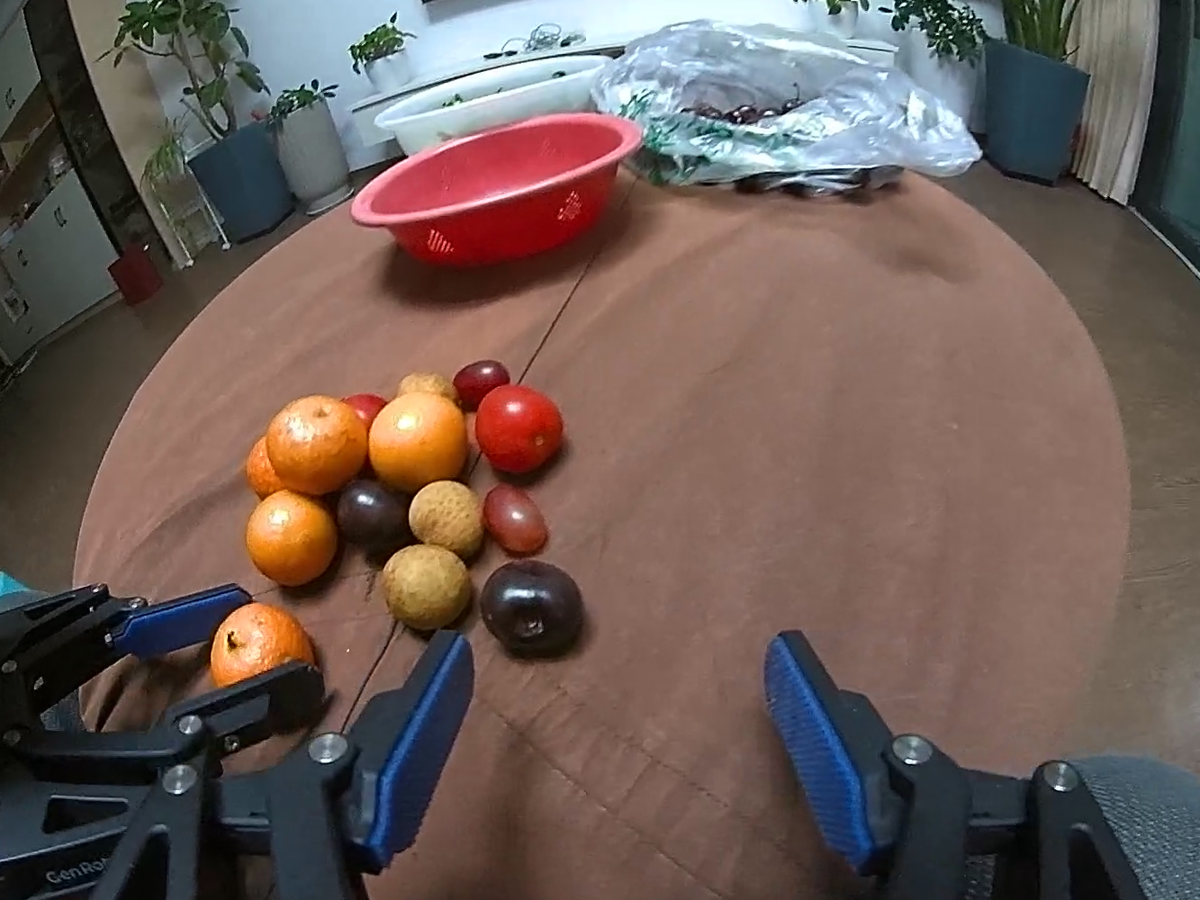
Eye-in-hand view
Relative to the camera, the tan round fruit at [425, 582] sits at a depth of 15.6cm.
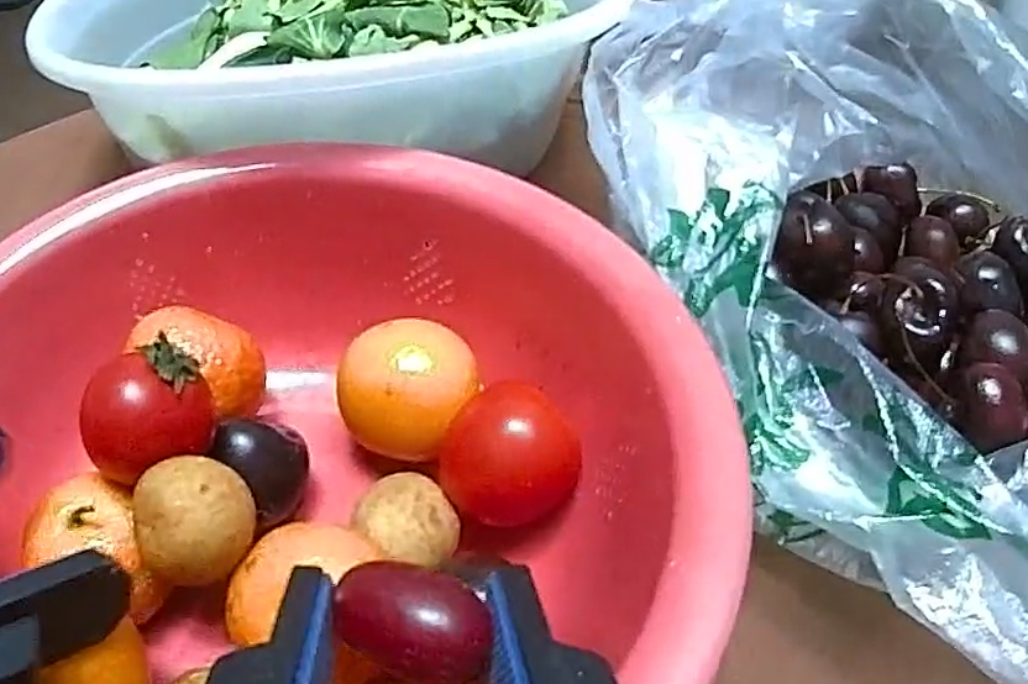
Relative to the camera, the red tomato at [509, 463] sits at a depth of 16.3cm.
